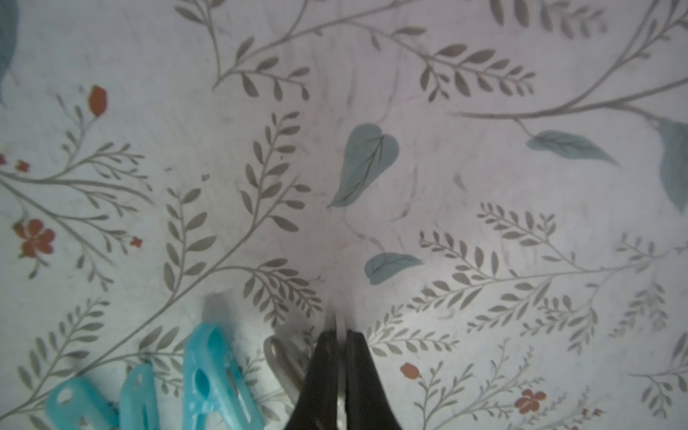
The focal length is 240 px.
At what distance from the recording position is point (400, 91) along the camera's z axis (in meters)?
0.086

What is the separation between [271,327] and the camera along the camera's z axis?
0.099 metres

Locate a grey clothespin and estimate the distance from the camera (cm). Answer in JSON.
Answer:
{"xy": [278, 358], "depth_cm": 9.7}

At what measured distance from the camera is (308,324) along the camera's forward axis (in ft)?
0.327

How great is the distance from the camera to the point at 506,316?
107 mm

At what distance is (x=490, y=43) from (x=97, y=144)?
13.9 cm

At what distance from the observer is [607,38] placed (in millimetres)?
88

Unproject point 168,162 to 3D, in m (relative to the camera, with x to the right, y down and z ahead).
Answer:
(-0.060, -0.016, 0.084)

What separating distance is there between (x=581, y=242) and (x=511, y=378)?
0.216 ft

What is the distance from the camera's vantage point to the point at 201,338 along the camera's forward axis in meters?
0.087

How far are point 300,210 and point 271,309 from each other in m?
0.040

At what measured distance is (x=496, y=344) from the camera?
0.359ft

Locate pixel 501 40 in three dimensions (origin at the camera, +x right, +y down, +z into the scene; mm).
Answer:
(57, -56, 85)

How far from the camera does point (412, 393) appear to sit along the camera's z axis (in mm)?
111

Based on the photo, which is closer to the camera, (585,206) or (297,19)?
(297,19)

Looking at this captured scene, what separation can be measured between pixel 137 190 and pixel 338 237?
2.88 inches
